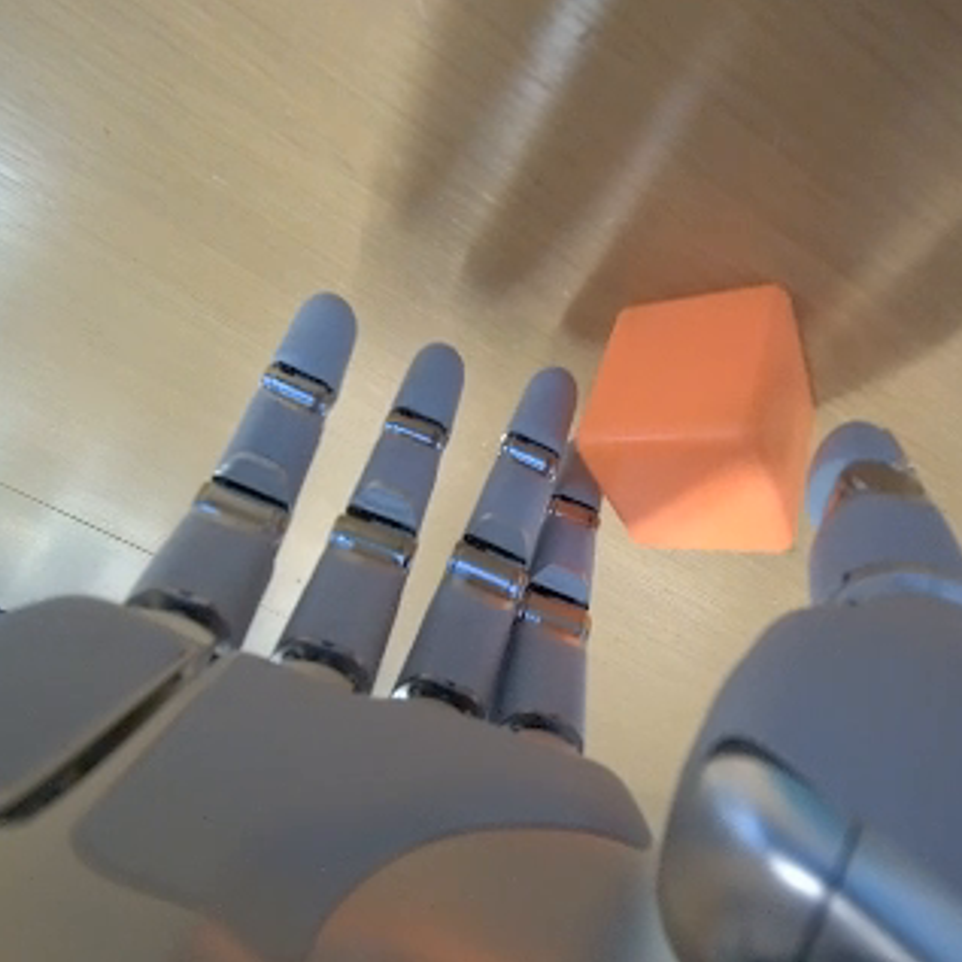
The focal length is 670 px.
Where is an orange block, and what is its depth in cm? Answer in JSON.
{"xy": [693, 435], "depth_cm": 13.1}
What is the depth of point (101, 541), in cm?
51.7
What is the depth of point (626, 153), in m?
0.15
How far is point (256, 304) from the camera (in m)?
0.23
